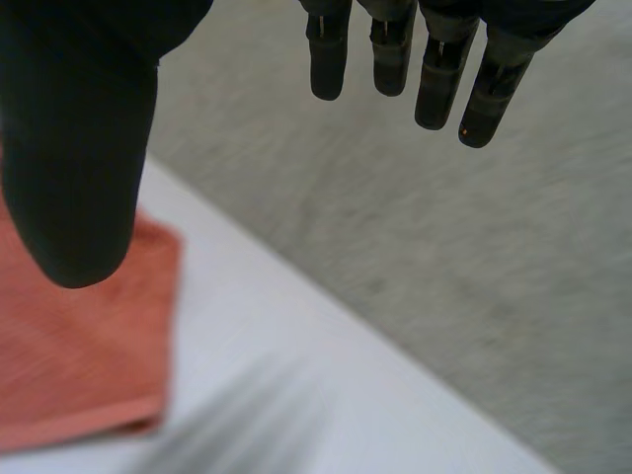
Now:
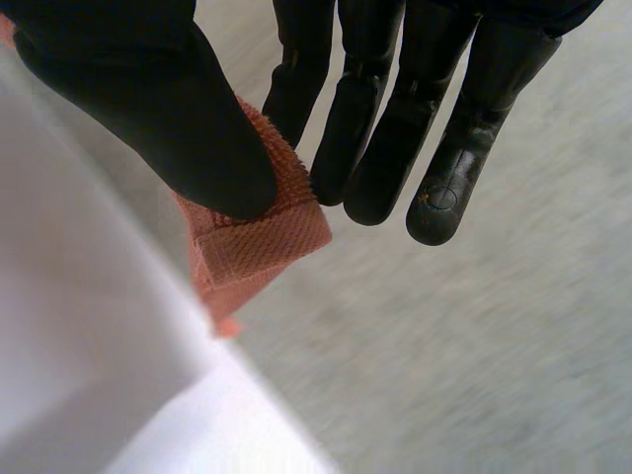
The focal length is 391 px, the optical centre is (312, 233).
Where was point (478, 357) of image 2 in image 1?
out of view
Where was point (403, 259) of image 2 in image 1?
[563, 240]
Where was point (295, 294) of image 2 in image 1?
[461, 298]
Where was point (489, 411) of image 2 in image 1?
out of view
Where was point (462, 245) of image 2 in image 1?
[625, 210]
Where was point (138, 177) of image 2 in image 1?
[290, 230]
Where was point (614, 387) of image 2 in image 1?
out of view
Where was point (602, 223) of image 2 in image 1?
out of view
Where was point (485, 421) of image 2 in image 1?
out of view
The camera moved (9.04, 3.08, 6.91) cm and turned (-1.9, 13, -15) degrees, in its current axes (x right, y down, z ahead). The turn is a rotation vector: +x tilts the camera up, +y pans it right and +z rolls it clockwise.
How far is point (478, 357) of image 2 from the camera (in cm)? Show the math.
Match in image 1: out of view, so can't triangulate
Depth by eye ≈ 57.5 cm
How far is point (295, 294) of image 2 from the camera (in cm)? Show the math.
Match in image 1: (461, 298)
Lens distortion: small
Without the rotation = (461, 298) rotated by (1.9, -13, 15) degrees = (348, 305)
Disparity in x = 348 - 295 = 53 px
Pixels from centre = 348 - 312 = 36 px
Depth = (focal length · move right - pixels from centre · move ahead) / disparity = (391 · 9.04 - 36 · 6.91) / 53 = (3534.64 - 248.76) / 53 = 3285.88 / 53 = 62.0 cm
